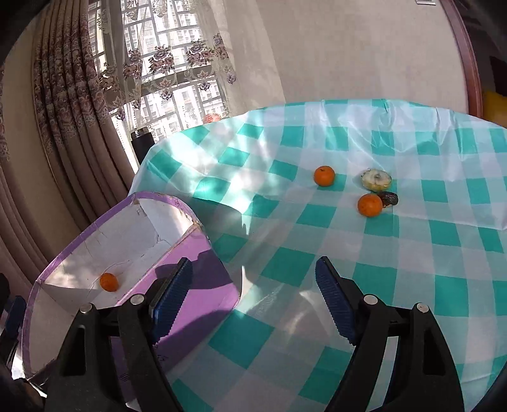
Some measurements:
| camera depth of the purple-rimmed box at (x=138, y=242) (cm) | 33.9 |
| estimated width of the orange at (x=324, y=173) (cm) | 4.5 |
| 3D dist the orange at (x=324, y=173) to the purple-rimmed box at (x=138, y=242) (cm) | 40.4 |
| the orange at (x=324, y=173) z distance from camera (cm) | 37.6 |
